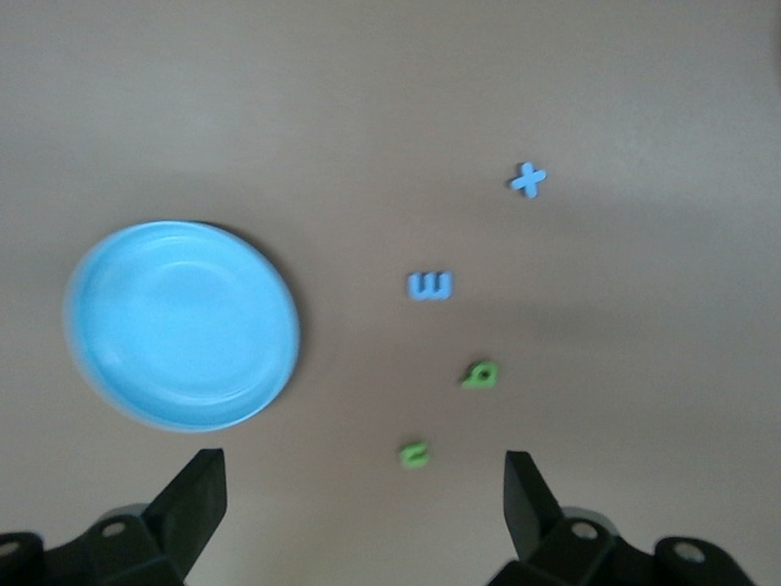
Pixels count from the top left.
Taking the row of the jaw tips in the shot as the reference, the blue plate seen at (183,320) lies above it.
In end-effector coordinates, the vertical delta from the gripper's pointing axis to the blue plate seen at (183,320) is 0.7 inches up.
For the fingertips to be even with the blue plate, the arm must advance 10.9 inches.
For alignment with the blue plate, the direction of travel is left.
